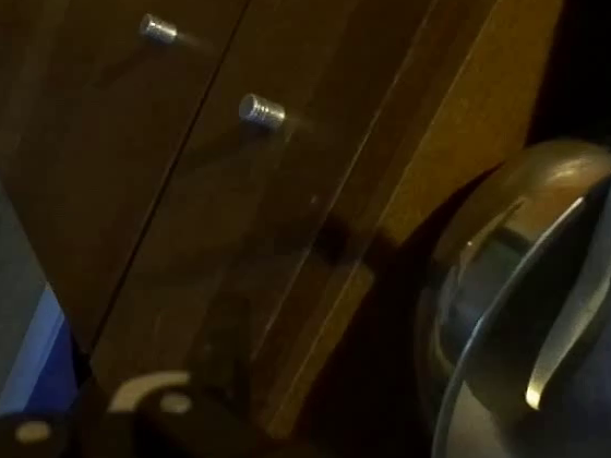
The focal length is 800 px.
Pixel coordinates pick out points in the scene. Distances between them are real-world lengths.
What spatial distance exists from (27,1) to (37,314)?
963 mm

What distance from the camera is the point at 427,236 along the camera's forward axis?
13.14 inches

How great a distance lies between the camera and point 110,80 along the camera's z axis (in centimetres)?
50.6

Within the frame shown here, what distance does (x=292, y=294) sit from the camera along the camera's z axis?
0.33 metres

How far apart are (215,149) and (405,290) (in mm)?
120

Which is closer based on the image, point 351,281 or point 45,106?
point 351,281

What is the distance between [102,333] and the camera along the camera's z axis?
444 mm

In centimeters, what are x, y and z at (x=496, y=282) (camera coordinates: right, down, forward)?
(6.4, 1.8, 26.6)

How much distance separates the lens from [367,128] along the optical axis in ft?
1.02

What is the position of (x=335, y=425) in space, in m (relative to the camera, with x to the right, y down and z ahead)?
(0.014, 0.089, 0.359)

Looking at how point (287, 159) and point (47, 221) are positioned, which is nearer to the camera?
point (287, 159)

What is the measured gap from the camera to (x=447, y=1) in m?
0.30

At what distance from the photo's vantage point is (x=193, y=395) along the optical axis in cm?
11.7

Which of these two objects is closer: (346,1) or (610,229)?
(610,229)

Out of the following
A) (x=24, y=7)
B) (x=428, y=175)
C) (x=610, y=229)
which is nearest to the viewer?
(x=610, y=229)

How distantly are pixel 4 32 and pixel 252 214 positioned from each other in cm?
46.0

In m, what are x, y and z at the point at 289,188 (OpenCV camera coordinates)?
(-0.007, -0.017, 0.340)

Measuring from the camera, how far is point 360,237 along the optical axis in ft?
1.05

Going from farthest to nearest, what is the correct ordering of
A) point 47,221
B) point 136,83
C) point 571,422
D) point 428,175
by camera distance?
1. point 47,221
2. point 136,83
3. point 571,422
4. point 428,175

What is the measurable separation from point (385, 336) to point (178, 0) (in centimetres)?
23.3

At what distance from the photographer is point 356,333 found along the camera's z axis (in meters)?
0.34

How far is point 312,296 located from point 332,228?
30 millimetres

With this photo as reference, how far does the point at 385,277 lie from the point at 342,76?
3.34 inches
